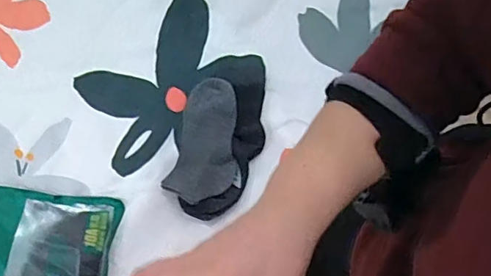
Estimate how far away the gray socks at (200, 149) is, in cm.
75.3
